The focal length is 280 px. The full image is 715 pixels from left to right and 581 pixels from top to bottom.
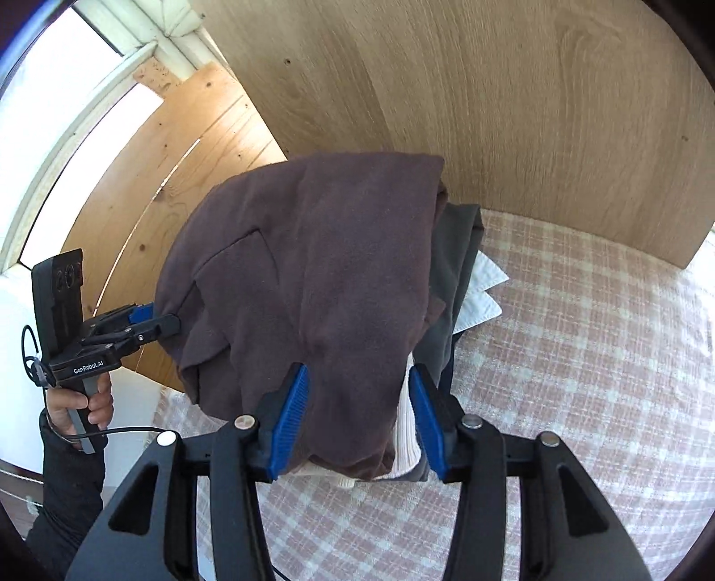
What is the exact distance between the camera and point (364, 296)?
0.129m

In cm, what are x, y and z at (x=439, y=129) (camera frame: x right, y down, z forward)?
(7.3, -15.3, 21.0)

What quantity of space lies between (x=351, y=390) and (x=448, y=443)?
0.056 meters

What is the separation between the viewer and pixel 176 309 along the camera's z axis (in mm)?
189

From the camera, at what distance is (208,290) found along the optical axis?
177mm

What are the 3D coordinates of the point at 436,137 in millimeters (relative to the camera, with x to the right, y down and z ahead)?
(72, -149, 219)

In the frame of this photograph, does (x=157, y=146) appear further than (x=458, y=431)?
Yes

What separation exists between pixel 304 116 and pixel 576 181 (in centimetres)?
28.6

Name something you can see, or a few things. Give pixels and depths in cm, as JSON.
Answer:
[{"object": "upright wooden board", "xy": [492, 112], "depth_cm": 16.9}, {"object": "pink checked worktop", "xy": [581, 358], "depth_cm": 18.1}]

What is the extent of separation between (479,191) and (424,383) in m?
0.234

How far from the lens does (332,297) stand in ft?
0.444

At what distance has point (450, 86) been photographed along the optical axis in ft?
0.544

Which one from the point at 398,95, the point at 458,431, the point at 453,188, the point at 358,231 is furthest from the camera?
the point at 453,188

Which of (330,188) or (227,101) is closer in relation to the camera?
(330,188)

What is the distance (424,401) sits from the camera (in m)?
0.090

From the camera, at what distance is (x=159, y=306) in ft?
0.632

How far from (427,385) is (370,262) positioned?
6.7 centimetres

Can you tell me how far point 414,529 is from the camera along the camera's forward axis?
0.581ft
